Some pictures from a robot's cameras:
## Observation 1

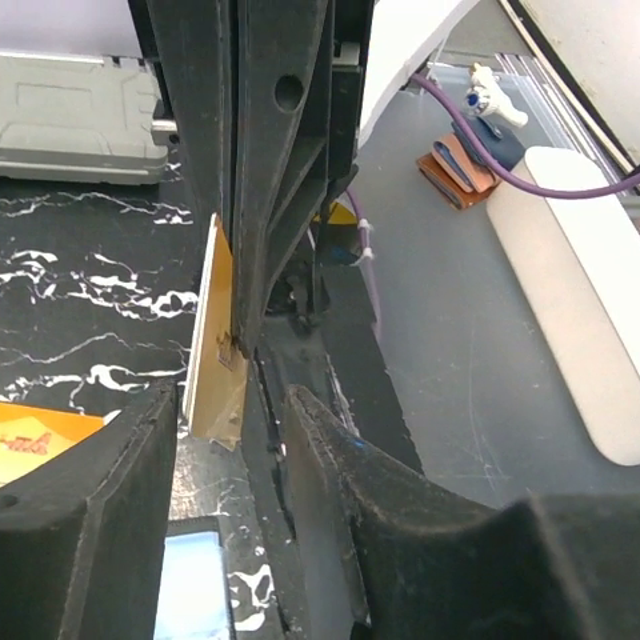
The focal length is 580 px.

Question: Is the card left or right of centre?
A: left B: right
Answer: A

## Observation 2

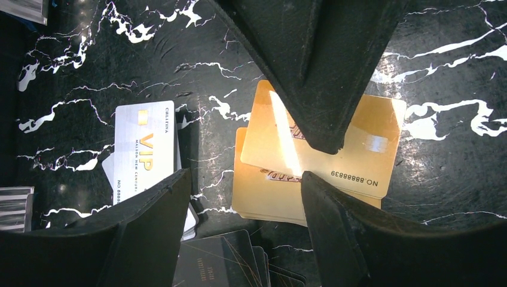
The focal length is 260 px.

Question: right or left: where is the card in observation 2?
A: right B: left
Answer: B

